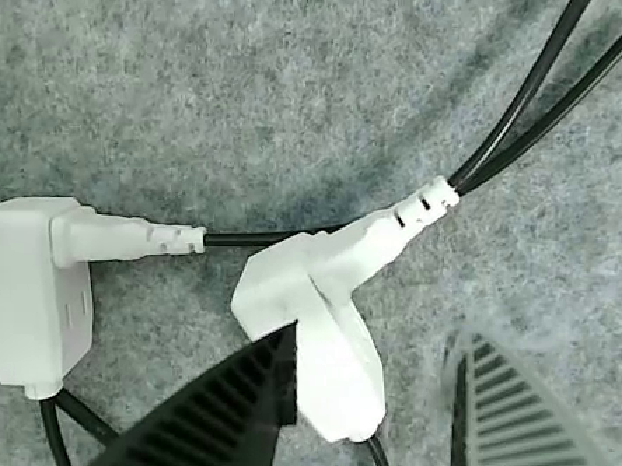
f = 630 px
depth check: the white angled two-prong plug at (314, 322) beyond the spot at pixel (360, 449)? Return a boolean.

false

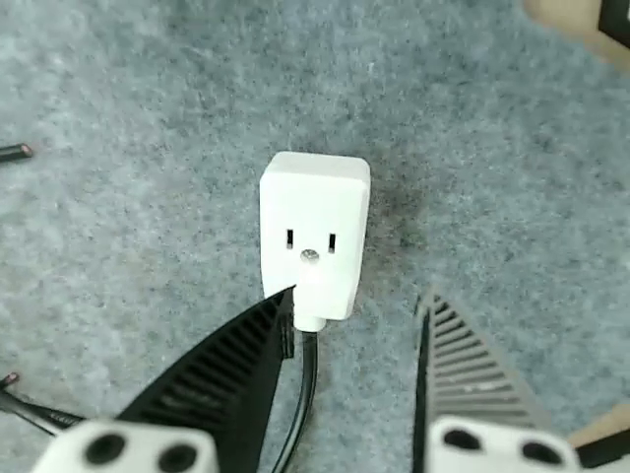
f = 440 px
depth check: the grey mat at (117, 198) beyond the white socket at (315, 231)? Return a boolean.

true

